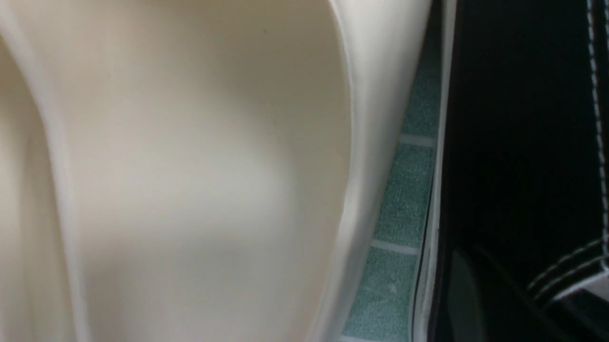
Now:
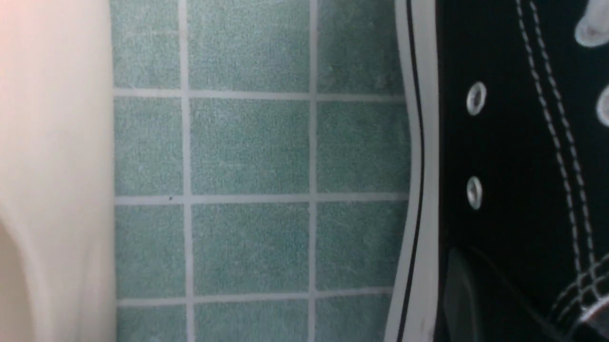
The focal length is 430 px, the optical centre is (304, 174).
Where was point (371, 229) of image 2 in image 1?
out of view
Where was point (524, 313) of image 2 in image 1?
on the gripper
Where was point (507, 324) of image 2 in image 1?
on the gripper
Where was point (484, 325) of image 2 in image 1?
on the gripper
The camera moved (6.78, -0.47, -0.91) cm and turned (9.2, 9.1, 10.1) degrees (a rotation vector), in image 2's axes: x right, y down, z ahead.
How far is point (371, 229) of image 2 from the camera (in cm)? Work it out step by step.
Same point in image 1: out of view, so can't triangulate
Depth by eye ≈ 18.2 cm
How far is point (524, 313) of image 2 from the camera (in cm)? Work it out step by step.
Same point in image 1: it moves with the camera, so can't triangulate
Depth by eye ≈ 9.2 cm
